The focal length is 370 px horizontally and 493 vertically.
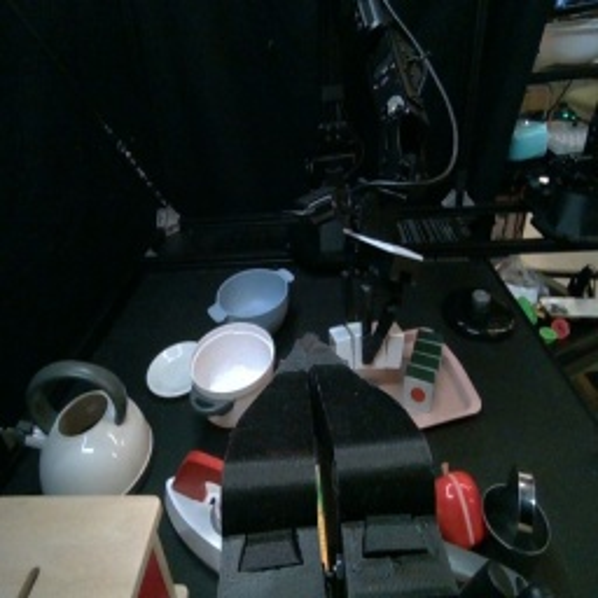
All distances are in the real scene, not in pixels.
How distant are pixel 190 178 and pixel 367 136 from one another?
0.485 m

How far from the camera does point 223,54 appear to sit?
0.891 m

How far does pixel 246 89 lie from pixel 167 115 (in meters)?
0.212

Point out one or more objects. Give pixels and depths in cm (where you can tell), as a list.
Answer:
- blue pot (251,295): 71.4 cm
- saucer (169,367)
- white bowl (234,365): 54.7 cm

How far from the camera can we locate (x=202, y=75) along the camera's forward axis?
0.904 meters

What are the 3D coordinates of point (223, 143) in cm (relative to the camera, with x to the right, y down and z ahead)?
(-20.3, -31.3, 96.3)

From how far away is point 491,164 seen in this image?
96.4 centimetres

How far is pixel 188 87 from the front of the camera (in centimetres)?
92.4

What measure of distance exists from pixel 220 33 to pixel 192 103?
14.7cm

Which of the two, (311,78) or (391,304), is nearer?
(391,304)

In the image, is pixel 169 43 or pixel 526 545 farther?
pixel 169 43

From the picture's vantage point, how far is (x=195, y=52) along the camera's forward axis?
0.886 meters

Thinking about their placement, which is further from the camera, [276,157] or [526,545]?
[276,157]

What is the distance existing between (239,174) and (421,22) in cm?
53.1

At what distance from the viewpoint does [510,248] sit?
0.820 metres

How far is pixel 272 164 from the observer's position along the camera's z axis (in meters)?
0.994

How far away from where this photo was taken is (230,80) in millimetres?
912

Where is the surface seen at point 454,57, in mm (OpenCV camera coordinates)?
(378, -451, 891)
